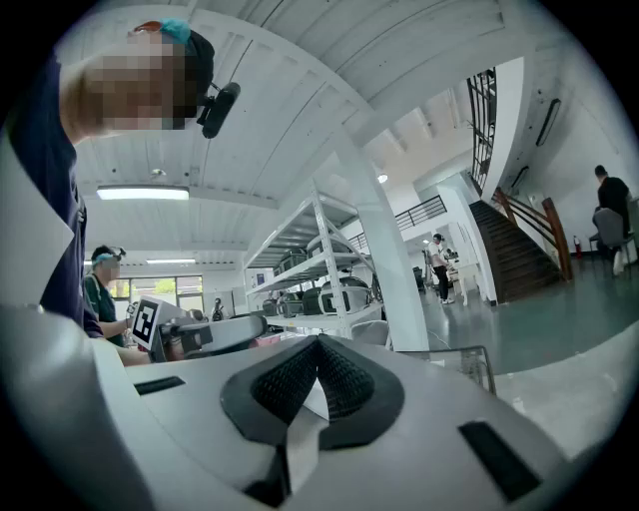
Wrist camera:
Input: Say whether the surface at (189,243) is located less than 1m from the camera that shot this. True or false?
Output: False.
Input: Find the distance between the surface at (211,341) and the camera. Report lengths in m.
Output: 0.14m.
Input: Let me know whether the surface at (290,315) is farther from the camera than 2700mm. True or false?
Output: False.
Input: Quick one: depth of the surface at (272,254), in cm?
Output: 177cm.
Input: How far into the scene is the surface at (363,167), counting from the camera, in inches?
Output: 43in.
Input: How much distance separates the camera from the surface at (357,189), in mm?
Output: 1131mm.
